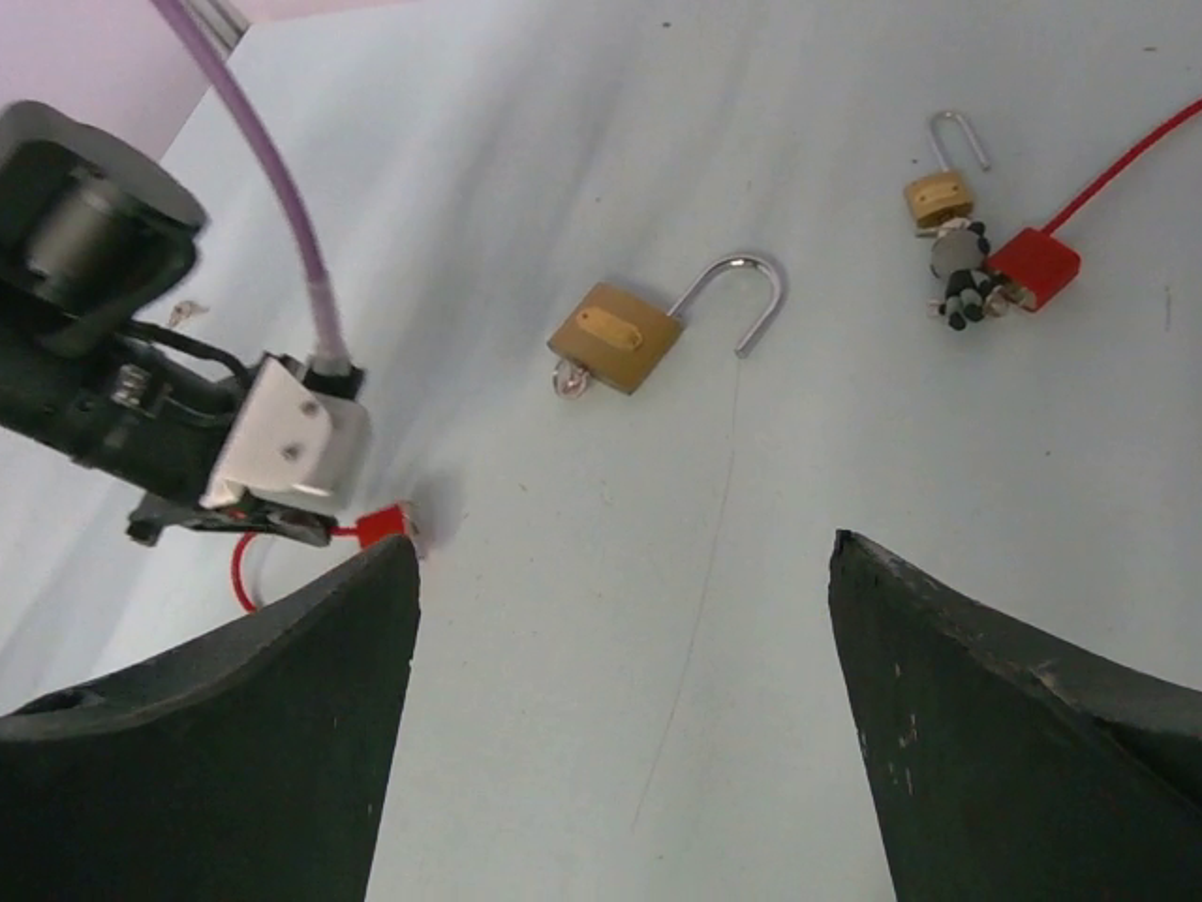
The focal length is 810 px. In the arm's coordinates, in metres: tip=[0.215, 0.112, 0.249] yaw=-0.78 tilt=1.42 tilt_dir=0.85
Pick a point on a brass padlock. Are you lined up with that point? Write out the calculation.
Brass padlock: at (616, 335)
Spot straight below the gripper: (827, 755)
Gap right in the picture ≈ -0.089 m
Gap up in the picture ≈ 0.230 m
Picture right, in the arm's axes = (cos(yaw), sin(yaw)) = (cos(-0.78), sin(-0.78)) = (0.711, -0.703)
Picture up, in the arm's axes = (-sin(yaw), cos(yaw)) = (0.703, 0.711)
Move = gap right × picture right + gap up × picture up = -0.089 × (0.711, -0.703) + 0.230 × (0.703, 0.711) = (0.098, 0.226) m
New position = tip + move = (0.215, 0.112) + (0.098, 0.226) = (0.313, 0.338) m
Length of the move = √(0.098² + 0.226²) = 0.246 m
Lined up (within 0.02 m)? 0.246 ≥ 0.02, so no
